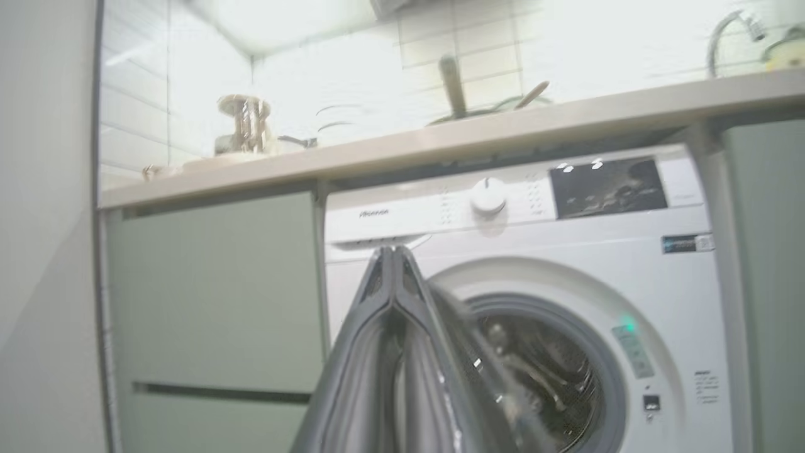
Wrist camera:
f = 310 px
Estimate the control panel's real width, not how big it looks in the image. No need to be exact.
About 8cm
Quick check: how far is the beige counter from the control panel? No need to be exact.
About 24cm
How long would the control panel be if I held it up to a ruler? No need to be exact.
About 14cm
